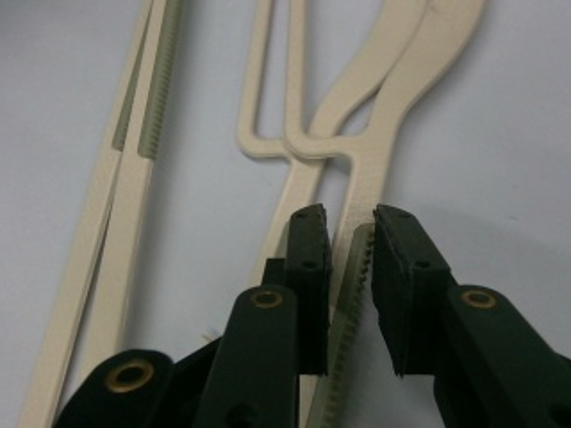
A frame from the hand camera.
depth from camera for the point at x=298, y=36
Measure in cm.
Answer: It's 14.8 centimeters away.
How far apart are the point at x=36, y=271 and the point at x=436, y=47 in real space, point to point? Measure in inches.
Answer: Straight line: 6.5 inches.
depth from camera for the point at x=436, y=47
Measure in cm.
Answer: It's 12.4 centimeters away.
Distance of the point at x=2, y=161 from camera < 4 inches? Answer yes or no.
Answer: No
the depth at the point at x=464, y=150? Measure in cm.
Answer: Depth: 11.5 centimeters.
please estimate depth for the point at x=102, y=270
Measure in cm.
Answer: 14.1 centimeters.
